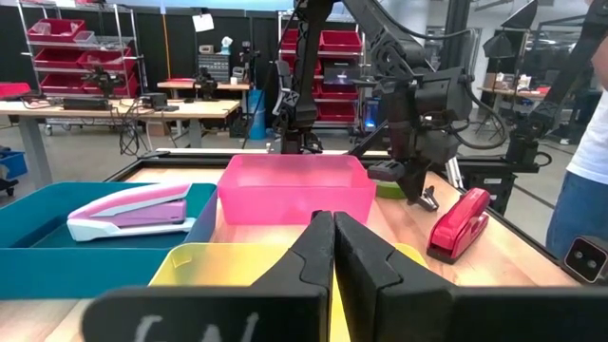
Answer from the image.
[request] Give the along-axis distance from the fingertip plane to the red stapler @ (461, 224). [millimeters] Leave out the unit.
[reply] 273
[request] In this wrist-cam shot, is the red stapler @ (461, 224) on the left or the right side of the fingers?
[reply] right
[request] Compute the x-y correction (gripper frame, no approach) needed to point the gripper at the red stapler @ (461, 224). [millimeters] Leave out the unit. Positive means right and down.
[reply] (200, 152)
